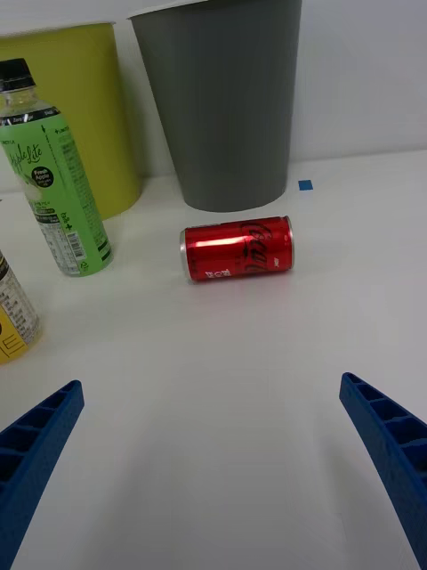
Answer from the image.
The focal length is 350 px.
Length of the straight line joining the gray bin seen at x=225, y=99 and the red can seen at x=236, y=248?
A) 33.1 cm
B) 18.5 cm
B)
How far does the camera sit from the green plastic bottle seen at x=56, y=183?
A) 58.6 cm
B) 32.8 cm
B)
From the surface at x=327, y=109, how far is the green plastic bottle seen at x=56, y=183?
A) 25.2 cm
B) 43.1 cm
B)
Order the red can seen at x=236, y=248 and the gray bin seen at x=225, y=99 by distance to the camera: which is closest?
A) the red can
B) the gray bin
A)
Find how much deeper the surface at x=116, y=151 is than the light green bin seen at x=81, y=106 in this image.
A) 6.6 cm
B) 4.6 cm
A)
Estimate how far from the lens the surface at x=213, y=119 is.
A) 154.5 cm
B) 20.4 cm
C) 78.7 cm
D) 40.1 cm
D)
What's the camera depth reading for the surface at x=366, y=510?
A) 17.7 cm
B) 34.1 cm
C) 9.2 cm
A)
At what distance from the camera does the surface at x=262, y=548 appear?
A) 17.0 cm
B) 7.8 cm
A)
